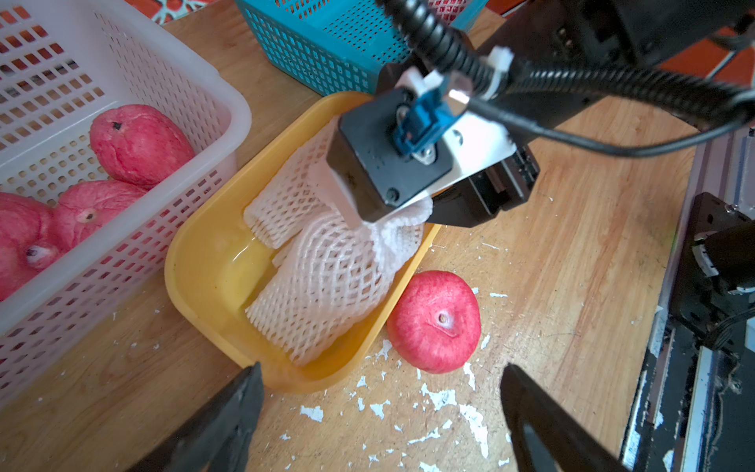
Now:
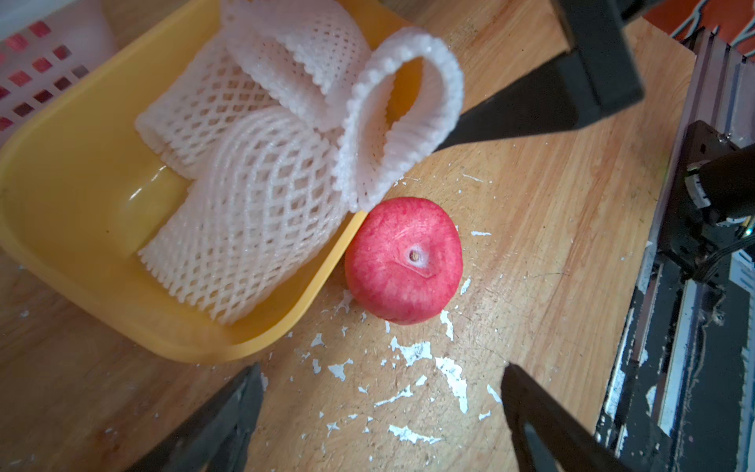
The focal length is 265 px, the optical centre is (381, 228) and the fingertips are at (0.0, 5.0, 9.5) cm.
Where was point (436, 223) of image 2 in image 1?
[459, 294]
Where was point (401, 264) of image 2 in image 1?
[433, 325]
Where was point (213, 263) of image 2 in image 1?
[297, 316]
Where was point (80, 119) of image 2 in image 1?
[215, 212]
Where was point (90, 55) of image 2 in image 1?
[225, 171]
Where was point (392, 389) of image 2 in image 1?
[423, 430]
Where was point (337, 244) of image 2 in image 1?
[385, 308]
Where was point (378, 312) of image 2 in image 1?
[414, 362]
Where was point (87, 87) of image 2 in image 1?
[223, 192]
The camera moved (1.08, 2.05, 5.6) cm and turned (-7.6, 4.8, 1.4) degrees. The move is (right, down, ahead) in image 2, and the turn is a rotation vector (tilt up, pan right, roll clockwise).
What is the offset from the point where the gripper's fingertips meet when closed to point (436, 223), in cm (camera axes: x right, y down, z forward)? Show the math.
Same point in image 1: (459, 294)
Lens distortion: small, but non-square pixels can throw off triangulation
Estimated depth ≈ 15.1 cm
Right of the camera = (x - centre x) * depth / focal length = (436 - 381) * 15.1 / 265 = 3.1 cm
Down from the camera = (y - centre y) * depth / focal length = (223 - 228) * 15.1 / 265 = -0.3 cm
Offset = (right, down, depth) - fingertips = (3.1, -0.3, 15.1) - (0.0, 5.0, 9.5) = (3.1, -5.3, 5.6) cm
Between the fingers? no
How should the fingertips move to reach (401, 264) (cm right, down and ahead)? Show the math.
Same point in image 1: (433, 325)
Lens distortion: small, but non-square pixels can throw off triangulation
Estimated depth ≈ 14.5 cm
Right of the camera ≈ 1.1 cm
Down from the camera ≈ 1.8 cm
Offset = (right, down, depth) - fingertips = (1.1, 1.8, 14.5) - (0.0, 5.0, 9.5) = (1.1, -3.2, 5.0) cm
Between the fingers? no
